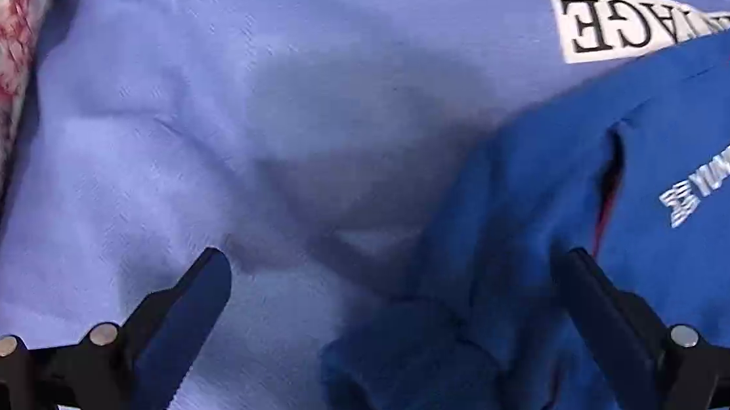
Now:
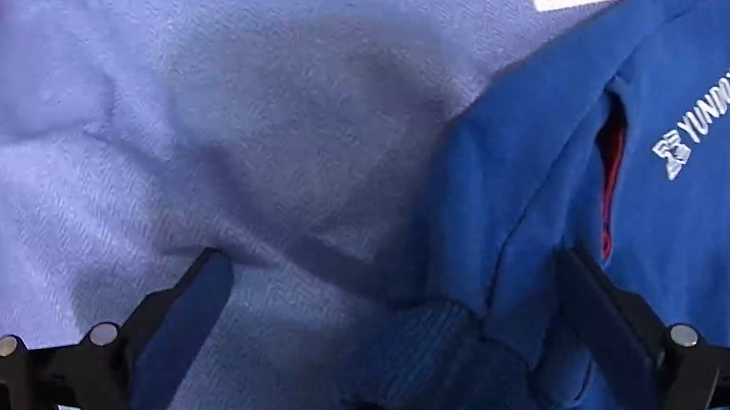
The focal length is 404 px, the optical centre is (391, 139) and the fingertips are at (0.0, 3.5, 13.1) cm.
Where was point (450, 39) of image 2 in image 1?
[482, 79]
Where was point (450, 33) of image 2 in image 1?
[482, 74]
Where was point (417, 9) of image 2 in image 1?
[456, 51]
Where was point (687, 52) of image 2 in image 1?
[705, 108]
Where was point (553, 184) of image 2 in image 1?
[551, 212]
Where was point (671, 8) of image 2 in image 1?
[693, 67]
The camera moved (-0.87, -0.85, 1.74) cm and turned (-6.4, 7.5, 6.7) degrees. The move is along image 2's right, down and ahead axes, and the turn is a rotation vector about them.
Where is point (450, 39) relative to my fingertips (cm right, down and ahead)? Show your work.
In image 1: (482, 79)
Lens distortion: small
Corrected for the turn = (482, 79) rotated by (6.4, -7.5, -6.7) degrees = (419, 26)
Shift in x = 419 - 450 = -31 px
Pixels from centre = 419 - 391 = 28 px
Depth = (focal length * move right - pixels from centre * move ahead) / shift = (404 * (-0.87) - 28 * 1.74) / (-31) = (-351.48 - 48.72) / (-31) = -400.2 / (-31) = 12.9 cm
Right of the camera = (x - centre x) * depth / focal length = (450 - 391) * 12.9 / 404 = 1.9 cm
Down from the camera = (y - centre y) * depth / focal length = (39 - 139) * 12.9 / 404 = -3.2 cm
From the fingertips = (right, down, depth) - fingertips = (1.9, -3.2, 12.9) - (0.0, 3.5, 13.1) = (1.9, -6.7, -0.2) cm
Between the fingers? no
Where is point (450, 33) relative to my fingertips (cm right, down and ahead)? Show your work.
In image 1: (482, 74)
Lens distortion: small
Corrected for the turn = (482, 74) rotated by (6.4, -7.5, -6.7) degrees = (419, 21)
Shift in x = 419 - 450 = -31 px
Pixels from centre = 419 - 391 = 28 px
Depth = (focal length * move right - pixels from centre * move ahead) / shift = (404 * (-0.87) - 28 * 1.74) / (-31) = (-351.48 - 48.72) / (-31) = -400.2 / (-31) = 12.9 cm
Right of the camera = (x - centre x) * depth / focal length = (450 - 391) * 12.9 / 404 = 1.9 cm
Down from the camera = (y - centre y) * depth / focal length = (33 - 139) * 12.9 / 404 = -3.4 cm
From the fingertips = (right, down, depth) - fingertips = (1.9, -3.4, 12.9) - (0.0, 3.5, 13.1) = (1.9, -6.9, -0.2) cm
Between the fingers? no
